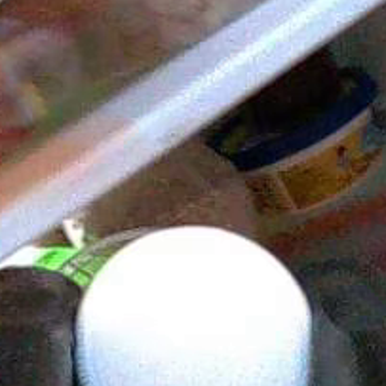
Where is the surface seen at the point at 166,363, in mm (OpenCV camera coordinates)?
(-3, 19, 84)

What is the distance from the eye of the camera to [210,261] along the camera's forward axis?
0.089 meters

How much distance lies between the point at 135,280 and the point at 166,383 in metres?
0.012

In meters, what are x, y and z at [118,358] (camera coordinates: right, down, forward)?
(-0.008, 0.018, 0.085)

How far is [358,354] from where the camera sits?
0.249 feet

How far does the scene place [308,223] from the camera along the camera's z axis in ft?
1.524

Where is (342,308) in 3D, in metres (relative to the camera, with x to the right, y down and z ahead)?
(0.016, 0.013, 0.084)

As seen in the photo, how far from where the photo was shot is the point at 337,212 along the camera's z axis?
460 mm

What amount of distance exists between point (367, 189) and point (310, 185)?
33 mm

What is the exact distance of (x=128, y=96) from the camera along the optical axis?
0.161 meters

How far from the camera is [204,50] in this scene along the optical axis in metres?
0.167

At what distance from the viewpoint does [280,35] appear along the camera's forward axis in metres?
0.167

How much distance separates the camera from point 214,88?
16.0 cm

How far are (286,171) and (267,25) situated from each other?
304 mm

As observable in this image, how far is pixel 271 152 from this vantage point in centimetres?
47.3
